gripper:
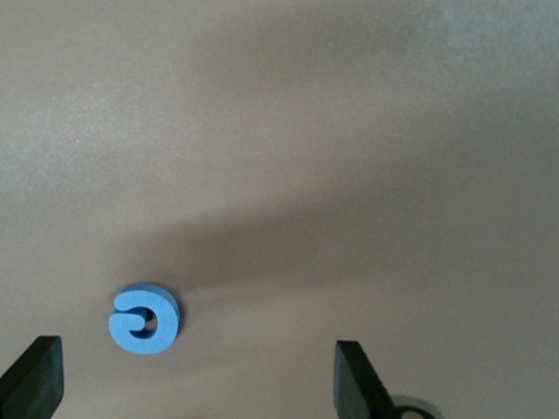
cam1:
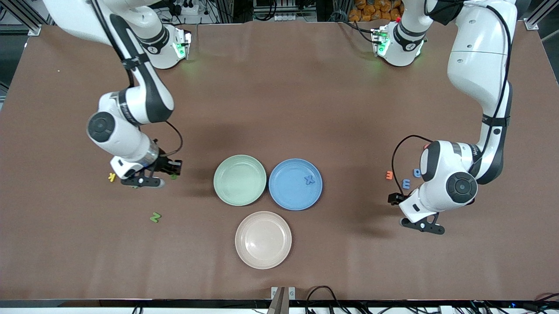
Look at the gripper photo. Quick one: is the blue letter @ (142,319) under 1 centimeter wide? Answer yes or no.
No.

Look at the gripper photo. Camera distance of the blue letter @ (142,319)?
~21.1 centimeters.

